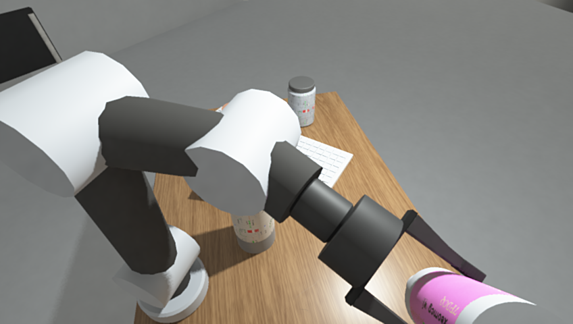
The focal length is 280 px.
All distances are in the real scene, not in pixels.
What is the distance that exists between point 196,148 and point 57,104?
96 mm

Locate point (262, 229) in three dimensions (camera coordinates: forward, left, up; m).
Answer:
(0.493, 0.042, -0.116)

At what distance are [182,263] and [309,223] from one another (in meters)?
0.268

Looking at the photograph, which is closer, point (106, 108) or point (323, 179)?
point (106, 108)

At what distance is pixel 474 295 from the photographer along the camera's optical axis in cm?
17.1

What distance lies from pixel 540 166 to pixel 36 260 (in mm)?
2890

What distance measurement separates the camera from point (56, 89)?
203 mm

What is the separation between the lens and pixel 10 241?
4.867 ft

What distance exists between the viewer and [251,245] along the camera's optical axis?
0.520m

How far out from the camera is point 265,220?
0.483m

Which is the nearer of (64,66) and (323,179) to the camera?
(64,66)

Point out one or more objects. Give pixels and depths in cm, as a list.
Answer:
- bottle [467,302]: 16.9 cm
- jar [302,98]: 75.0 cm

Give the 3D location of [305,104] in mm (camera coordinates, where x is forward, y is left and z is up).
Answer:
(763, -50, 155)

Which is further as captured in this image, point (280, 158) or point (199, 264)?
point (199, 264)

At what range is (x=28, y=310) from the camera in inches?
48.67

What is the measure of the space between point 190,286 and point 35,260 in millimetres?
1461

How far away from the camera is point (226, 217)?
0.603 meters

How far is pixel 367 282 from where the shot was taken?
0.762ft
